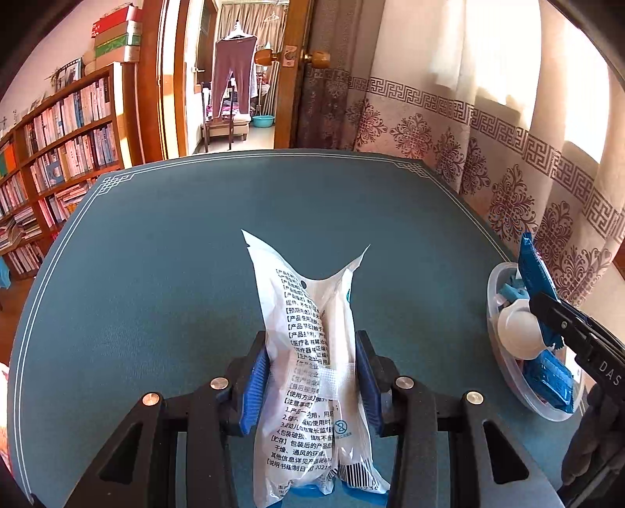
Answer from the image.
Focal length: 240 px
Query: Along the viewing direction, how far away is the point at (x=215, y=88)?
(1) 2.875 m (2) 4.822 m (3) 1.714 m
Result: 3
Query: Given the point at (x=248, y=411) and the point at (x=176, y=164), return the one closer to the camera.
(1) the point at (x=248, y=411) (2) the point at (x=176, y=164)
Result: 1
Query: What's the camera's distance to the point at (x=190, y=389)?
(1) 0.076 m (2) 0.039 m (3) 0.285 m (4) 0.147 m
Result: 4
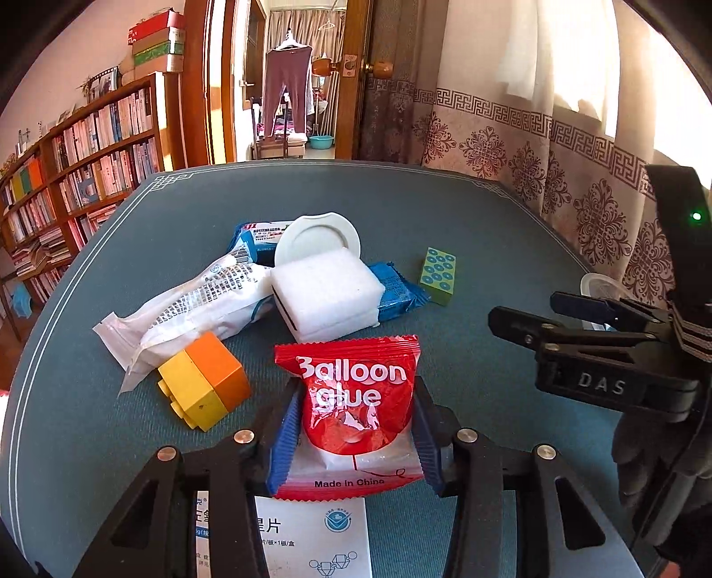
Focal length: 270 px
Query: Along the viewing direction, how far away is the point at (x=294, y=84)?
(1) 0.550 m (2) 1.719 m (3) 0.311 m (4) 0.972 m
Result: 2
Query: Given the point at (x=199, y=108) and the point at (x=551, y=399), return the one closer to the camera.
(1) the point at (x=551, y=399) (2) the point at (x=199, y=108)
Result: 1
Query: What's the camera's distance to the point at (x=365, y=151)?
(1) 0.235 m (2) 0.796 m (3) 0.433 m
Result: 2
